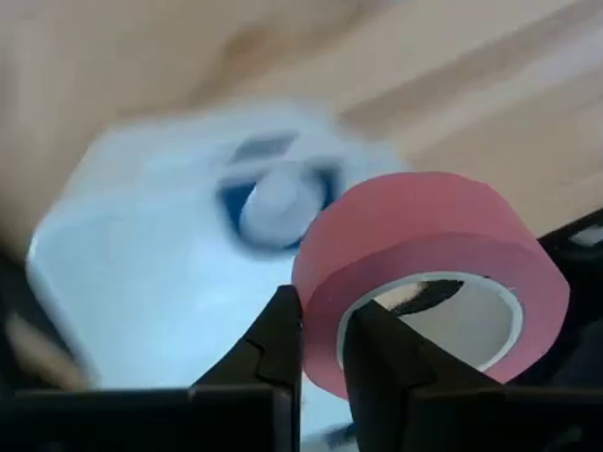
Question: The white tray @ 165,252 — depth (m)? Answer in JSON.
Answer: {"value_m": 0.241}

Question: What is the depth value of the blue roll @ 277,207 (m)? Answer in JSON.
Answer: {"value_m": 0.247}

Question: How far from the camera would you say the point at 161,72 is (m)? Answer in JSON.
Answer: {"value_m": 0.183}

